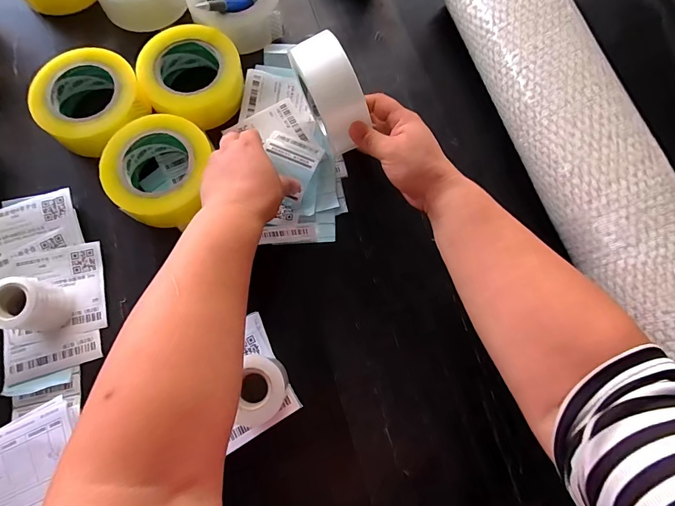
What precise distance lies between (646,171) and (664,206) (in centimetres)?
3.8

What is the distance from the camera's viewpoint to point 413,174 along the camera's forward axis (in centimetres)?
36.8

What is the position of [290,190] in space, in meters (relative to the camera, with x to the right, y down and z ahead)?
(-0.056, -0.072, 0.436)

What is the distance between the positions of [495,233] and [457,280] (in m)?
0.060

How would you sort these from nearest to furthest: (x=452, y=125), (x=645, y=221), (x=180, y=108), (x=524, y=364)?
(x=524, y=364), (x=645, y=221), (x=180, y=108), (x=452, y=125)

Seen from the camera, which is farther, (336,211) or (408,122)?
(336,211)

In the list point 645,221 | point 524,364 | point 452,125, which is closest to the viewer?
point 524,364

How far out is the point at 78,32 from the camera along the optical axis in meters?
0.526

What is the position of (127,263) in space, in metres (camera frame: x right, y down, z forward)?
(-0.246, 0.012, 0.431)

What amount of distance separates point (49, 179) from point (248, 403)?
0.383 meters

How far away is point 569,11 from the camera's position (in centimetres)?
42.6

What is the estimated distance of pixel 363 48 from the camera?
0.535 meters

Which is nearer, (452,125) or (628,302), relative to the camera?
(628,302)

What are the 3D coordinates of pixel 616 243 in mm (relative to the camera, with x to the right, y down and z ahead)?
(272, -10, 390)

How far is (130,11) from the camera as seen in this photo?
49.4cm

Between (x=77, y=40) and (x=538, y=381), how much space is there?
0.712 meters

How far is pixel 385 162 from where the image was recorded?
379 millimetres

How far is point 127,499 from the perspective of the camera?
0.651 feet

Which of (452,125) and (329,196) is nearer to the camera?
(329,196)

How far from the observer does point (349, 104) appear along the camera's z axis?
378 millimetres

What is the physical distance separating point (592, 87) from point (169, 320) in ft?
1.516

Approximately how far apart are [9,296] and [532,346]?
48.8 cm

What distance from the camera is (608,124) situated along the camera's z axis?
39.8cm
